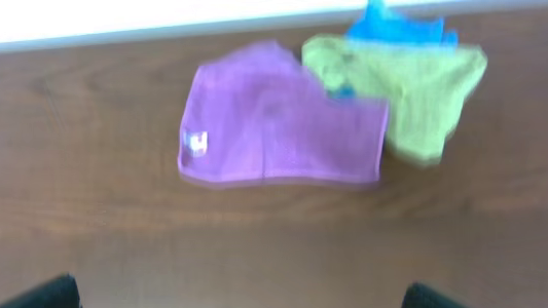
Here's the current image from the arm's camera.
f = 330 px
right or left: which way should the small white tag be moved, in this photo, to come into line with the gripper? right
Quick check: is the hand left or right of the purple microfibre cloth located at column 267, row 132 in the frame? left
